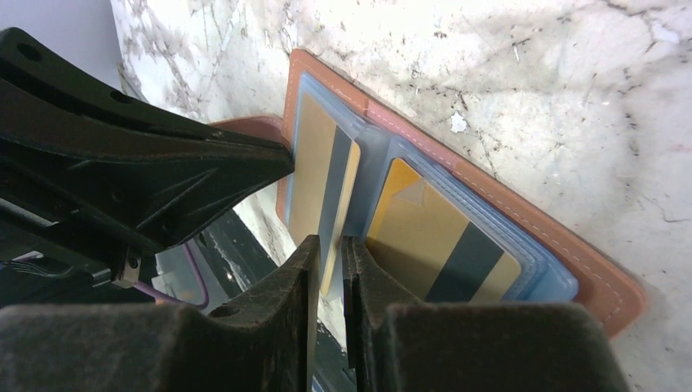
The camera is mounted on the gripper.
Please report the distance between the fingertips and the card seen at (426, 242). Answer in centimetres. Digits only. 4.5
